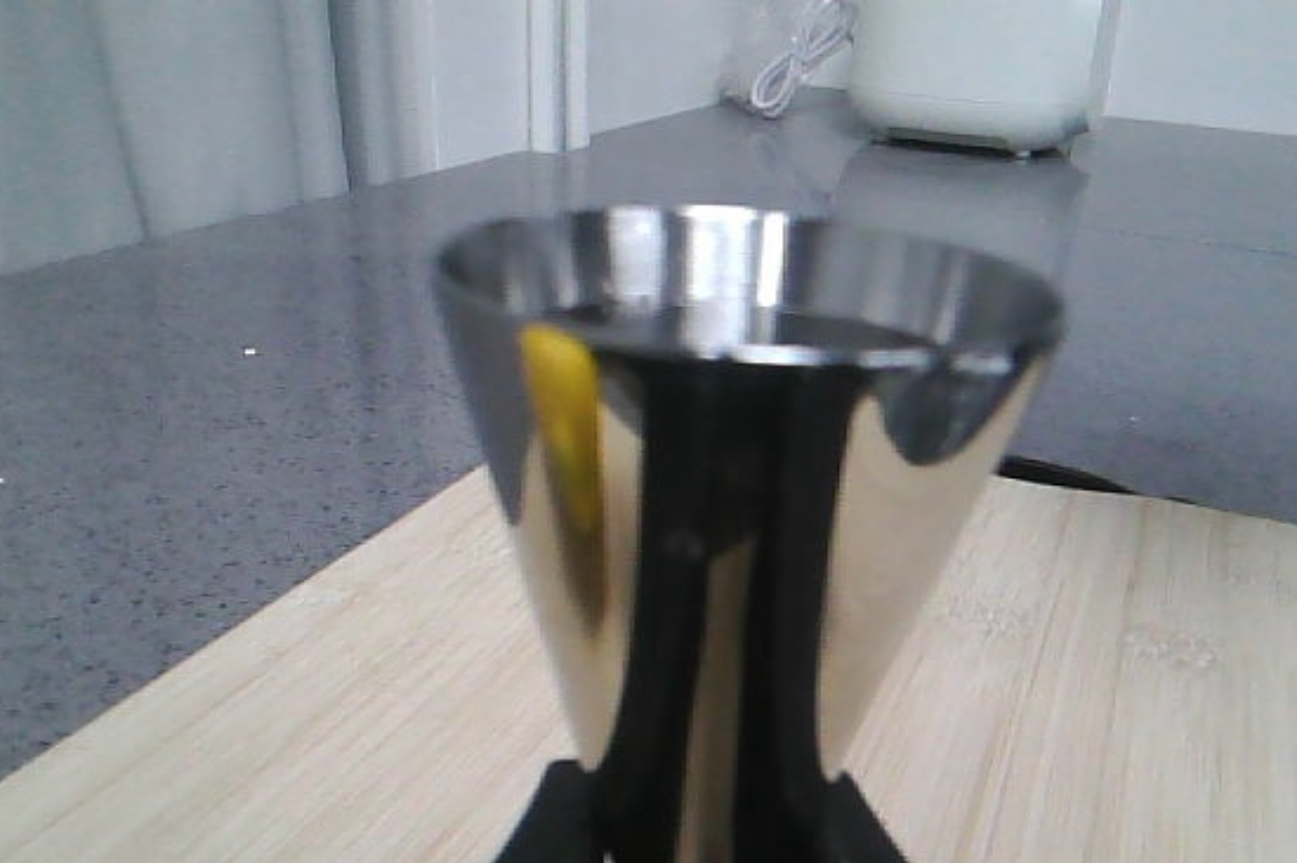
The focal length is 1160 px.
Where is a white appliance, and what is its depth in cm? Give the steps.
Location: (960, 71)
Endpoints: (852, 76), (1093, 76)
Size in pixels = 1093 − 852 = 241 px
True size ≈ 19.2 cm
Distance from the camera = focal length × true size ÷ size in pixels = 1160 × 19.2 ÷ 241 = 92.4 cm
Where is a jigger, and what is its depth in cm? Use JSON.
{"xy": [744, 413], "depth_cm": 6.5}
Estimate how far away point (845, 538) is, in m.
0.072
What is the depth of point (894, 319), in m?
0.101
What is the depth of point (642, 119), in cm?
103.8
